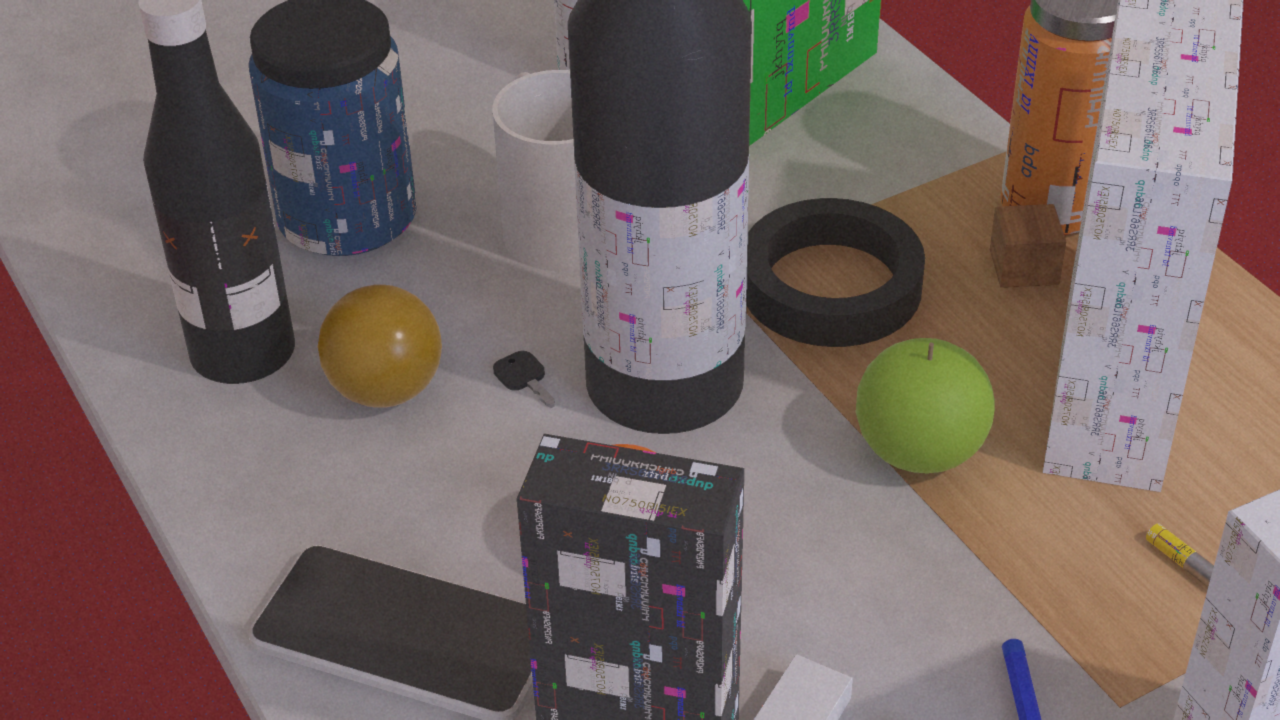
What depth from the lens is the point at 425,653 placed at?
95.9 centimetres

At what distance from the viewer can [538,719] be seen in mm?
902

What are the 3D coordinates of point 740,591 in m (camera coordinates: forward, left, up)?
(0.862, -0.043, -0.100)

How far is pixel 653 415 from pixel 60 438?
132.6 centimetres

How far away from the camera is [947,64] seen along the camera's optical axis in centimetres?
272.3

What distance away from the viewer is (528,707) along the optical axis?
94.5cm

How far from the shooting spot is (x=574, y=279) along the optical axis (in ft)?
3.85

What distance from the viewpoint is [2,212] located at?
1.23 m

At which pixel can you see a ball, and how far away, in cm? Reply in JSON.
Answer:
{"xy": [379, 346], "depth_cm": 105.1}

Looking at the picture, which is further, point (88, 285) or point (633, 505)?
point (88, 285)

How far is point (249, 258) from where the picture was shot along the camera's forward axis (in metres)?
1.06

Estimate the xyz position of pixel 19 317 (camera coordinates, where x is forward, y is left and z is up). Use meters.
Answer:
(2.374, 0.737, 0.050)

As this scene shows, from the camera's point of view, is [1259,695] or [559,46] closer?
[1259,695]

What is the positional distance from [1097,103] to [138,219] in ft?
1.89

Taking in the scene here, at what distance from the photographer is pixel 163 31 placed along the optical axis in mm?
974

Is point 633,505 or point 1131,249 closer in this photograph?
point 633,505

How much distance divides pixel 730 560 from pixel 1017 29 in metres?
2.10

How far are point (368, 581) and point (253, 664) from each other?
69 millimetres
